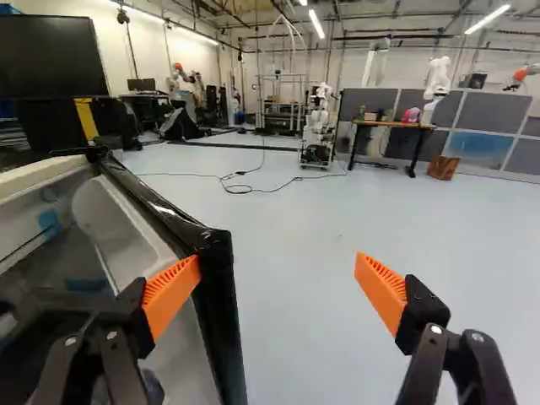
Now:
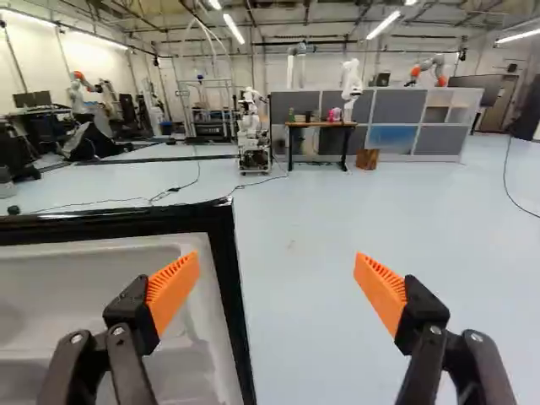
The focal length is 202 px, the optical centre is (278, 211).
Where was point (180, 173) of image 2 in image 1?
[247, 159]
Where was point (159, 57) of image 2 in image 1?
[243, 52]
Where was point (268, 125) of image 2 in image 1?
[336, 121]
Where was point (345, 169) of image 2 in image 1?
[413, 175]
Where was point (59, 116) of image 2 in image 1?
[159, 100]
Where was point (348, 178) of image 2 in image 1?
[415, 184]
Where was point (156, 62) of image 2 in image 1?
[240, 57]
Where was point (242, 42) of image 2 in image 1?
[322, 37]
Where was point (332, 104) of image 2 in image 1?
[411, 104]
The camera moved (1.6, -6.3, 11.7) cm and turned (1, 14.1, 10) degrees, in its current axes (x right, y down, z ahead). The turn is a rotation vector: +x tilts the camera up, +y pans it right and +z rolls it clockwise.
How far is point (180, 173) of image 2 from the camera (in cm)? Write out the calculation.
Same point in image 1: (247, 159)
Lens distortion: small
Corrected for the turn = (247, 159) rotated by (-1, -14.1, -10) degrees = (184, 170)
Disparity in x = 184 - 180 = 4 px, too small to triangulate
Depth by eye: about 322.8 cm
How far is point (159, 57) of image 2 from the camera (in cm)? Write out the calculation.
Same point in image 1: (243, 52)
Lens distortion: small
Corrected for the turn = (243, 52) rotated by (-1, -14.1, -10) degrees = (159, 56)
Disparity in y = 56 - 57 = -1 px, too small to triangulate
Depth by eye: about 672.3 cm
